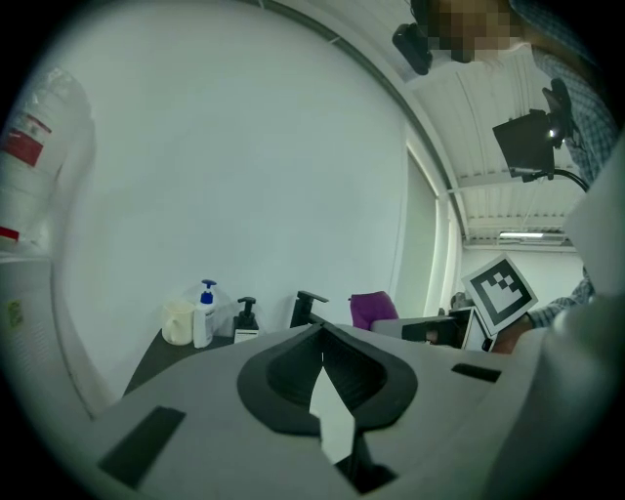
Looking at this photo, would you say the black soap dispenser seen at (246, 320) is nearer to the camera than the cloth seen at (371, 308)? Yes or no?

No.

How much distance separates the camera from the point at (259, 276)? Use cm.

~44.8 centimeters.

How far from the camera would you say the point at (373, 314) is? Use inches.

~7.2 inches.

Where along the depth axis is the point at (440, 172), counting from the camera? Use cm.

~172.3 centimeters.

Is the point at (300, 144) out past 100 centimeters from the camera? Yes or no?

No.

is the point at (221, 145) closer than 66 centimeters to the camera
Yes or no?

Yes.

